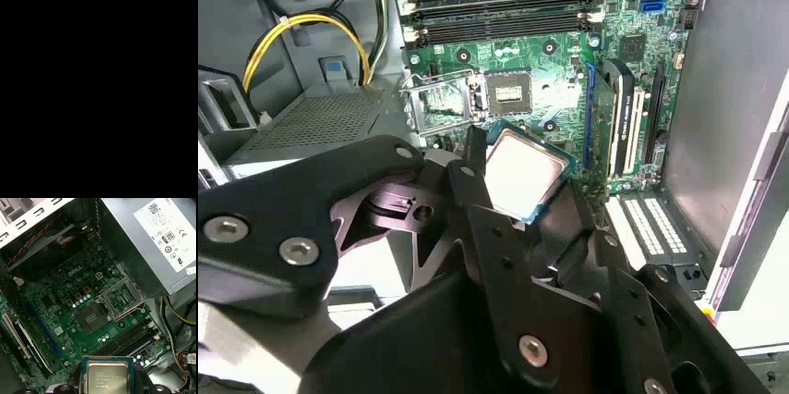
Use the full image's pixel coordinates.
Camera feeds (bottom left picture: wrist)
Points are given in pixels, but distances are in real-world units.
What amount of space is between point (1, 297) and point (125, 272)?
22.2 centimetres

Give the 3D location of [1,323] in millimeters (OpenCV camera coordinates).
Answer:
(-167, 48, 363)

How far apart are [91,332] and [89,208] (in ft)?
0.66

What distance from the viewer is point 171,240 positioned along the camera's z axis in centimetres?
22.0

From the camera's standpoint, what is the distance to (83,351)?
0.36 m

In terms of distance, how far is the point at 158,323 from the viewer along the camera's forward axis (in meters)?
0.36

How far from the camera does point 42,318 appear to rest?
0.36 m

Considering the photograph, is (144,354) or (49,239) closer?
(49,239)

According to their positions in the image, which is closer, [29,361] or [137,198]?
[137,198]

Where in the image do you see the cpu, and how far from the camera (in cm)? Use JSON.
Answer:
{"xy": [107, 380], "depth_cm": 15.0}

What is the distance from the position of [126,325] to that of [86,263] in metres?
0.13

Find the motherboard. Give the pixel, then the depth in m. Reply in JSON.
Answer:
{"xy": [58, 314], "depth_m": 0.364}

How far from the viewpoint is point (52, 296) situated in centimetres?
36.6

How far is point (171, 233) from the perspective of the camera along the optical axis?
0.22 meters

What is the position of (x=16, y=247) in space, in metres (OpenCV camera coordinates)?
(-0.095, -0.056, 0.242)

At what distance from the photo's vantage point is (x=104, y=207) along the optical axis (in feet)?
0.77

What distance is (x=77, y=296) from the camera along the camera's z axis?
1.195 ft

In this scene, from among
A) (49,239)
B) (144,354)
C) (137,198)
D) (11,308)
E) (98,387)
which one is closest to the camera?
(98,387)

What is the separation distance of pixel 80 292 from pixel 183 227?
7.86 inches
